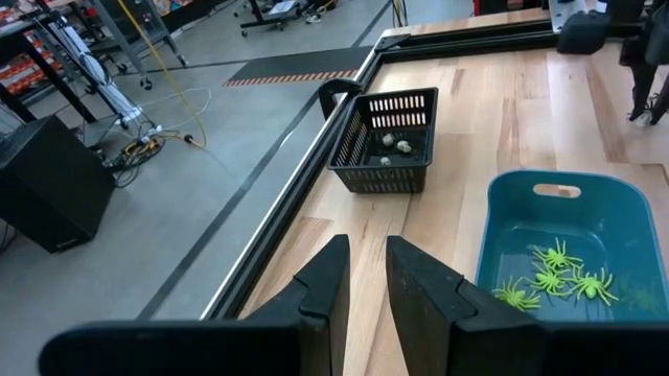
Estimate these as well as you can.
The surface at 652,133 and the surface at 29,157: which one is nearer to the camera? The surface at 652,133
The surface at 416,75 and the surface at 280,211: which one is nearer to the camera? The surface at 280,211
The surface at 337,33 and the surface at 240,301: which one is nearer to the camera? The surface at 240,301
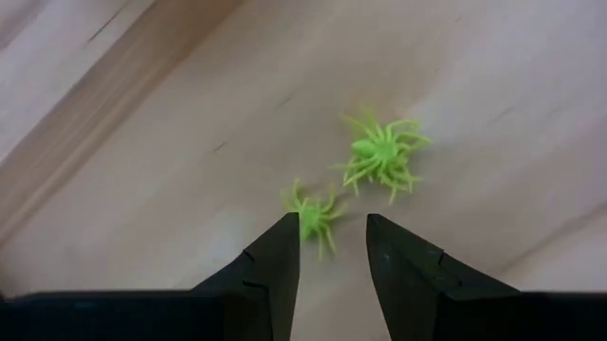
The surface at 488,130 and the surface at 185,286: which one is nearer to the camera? The surface at 488,130
